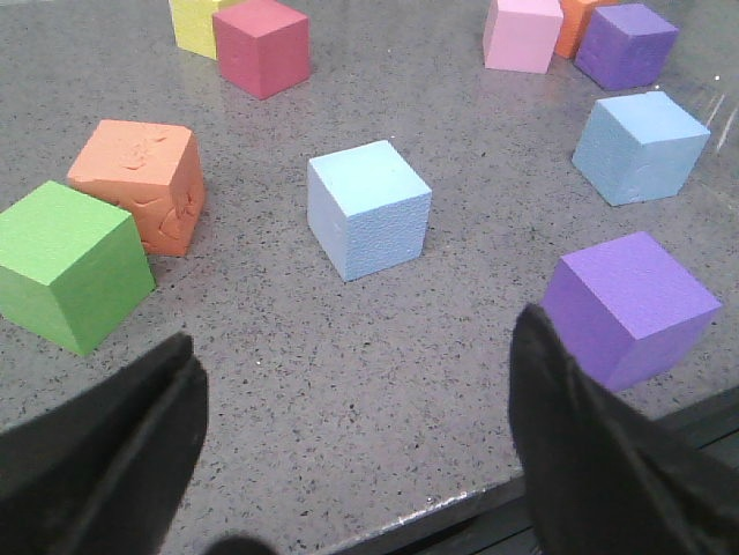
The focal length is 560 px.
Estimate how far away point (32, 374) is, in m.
0.308
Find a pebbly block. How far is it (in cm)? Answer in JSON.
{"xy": [627, 309], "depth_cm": 28.9}
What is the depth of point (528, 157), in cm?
47.8
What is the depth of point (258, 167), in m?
0.446
